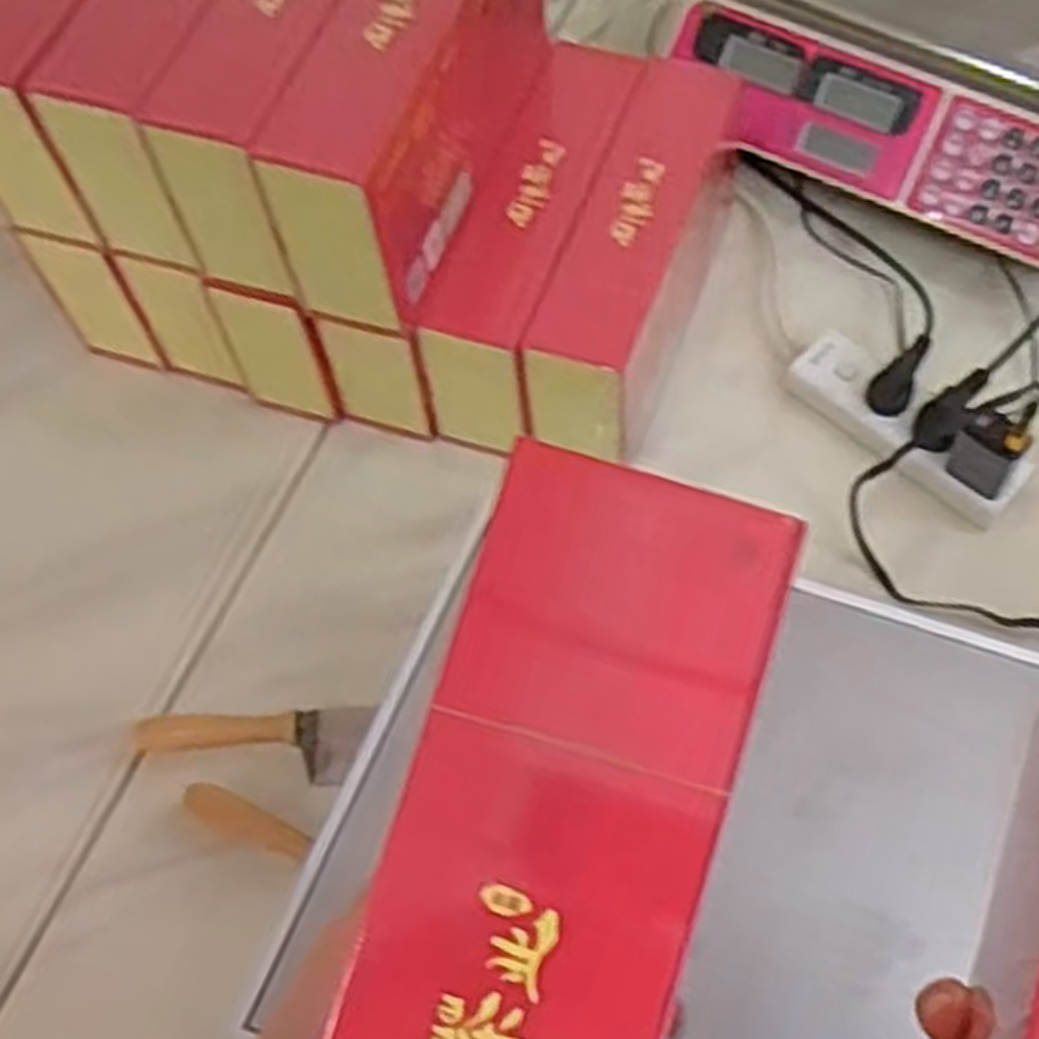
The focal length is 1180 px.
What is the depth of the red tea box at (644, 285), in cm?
79.6
